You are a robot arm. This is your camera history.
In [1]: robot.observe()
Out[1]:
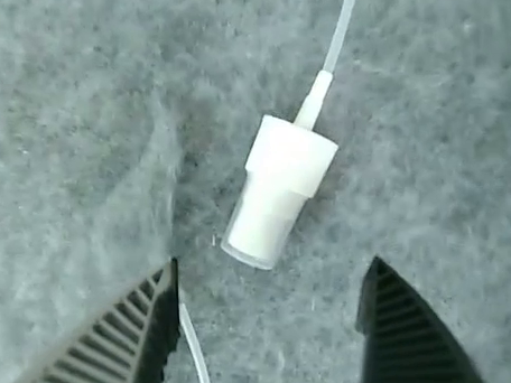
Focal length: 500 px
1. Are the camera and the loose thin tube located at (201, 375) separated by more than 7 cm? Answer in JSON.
{"result": true}
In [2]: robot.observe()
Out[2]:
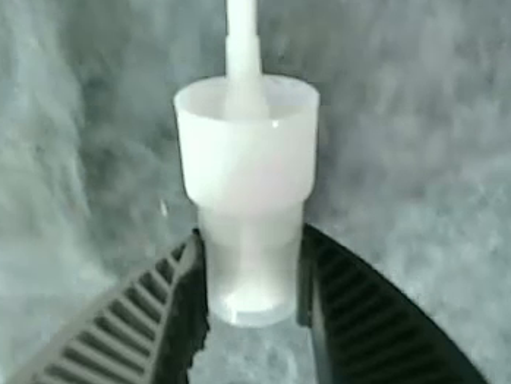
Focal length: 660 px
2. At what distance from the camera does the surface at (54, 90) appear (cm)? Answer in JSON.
{"result_cm": 12.2}
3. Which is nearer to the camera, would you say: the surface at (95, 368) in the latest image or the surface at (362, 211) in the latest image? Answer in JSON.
{"result": "surface at (95, 368) in the latest image"}
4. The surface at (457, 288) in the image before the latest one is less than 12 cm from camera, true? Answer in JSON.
{"result": false}
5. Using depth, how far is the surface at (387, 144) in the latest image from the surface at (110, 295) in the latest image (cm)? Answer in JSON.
{"result_cm": 5.6}
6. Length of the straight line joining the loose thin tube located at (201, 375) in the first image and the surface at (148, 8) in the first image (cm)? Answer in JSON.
{"result_cm": 11.5}
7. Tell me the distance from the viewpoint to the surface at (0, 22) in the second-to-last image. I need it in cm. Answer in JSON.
{"result_cm": 16.1}
